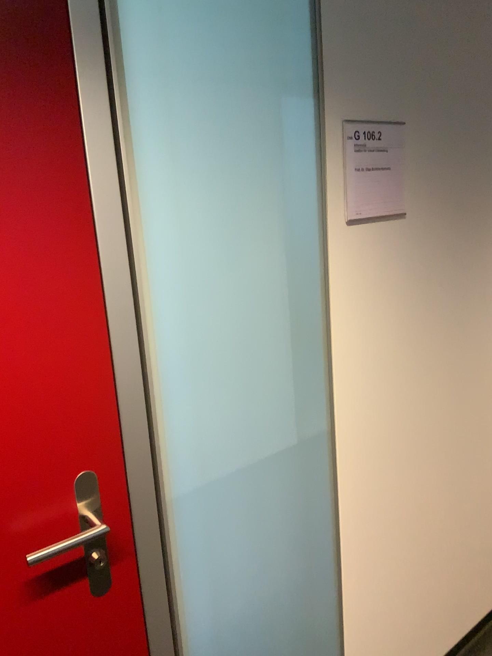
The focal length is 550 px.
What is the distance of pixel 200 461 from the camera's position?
1072 mm

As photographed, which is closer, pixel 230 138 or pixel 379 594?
pixel 230 138

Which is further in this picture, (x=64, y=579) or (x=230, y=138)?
(x=230, y=138)

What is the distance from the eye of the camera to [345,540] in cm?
138

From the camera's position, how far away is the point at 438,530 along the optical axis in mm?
1661

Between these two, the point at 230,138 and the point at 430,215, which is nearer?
the point at 230,138

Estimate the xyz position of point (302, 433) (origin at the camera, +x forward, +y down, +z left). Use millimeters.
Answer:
(1245, 255, -131)

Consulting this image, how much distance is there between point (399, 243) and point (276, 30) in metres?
0.58

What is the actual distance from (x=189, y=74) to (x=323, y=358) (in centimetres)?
65

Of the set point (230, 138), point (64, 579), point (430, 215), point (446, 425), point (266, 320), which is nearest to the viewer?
point (64, 579)

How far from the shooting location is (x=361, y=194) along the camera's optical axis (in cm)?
126

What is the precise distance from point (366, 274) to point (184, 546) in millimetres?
724

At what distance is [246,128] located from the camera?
3.42ft

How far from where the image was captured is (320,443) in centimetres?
128

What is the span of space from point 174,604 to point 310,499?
388mm

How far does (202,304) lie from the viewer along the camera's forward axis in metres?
1.03

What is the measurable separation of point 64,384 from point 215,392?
0.31 meters

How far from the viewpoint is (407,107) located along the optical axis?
1321 millimetres

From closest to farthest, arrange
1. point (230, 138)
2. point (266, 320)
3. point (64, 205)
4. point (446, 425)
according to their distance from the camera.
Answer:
point (64, 205) < point (230, 138) < point (266, 320) < point (446, 425)

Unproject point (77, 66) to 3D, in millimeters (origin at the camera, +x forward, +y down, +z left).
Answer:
(815, -378, 250)

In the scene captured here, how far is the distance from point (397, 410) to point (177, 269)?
77 centimetres

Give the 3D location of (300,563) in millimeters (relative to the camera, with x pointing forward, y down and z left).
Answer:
(1289, 571, -129)

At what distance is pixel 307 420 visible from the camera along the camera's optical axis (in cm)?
125
